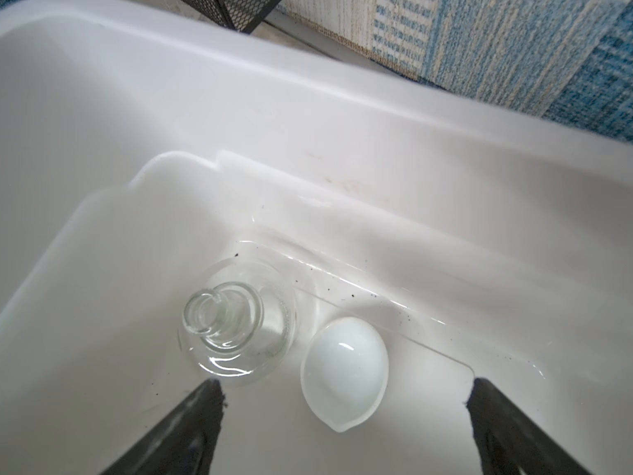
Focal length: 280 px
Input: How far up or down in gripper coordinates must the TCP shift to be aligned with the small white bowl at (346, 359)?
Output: Move 8.5 centimeters down.
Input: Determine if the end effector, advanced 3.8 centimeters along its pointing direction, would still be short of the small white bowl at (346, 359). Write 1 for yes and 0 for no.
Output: 1
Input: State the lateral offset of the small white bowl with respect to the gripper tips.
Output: About 0.2 centimeters right.
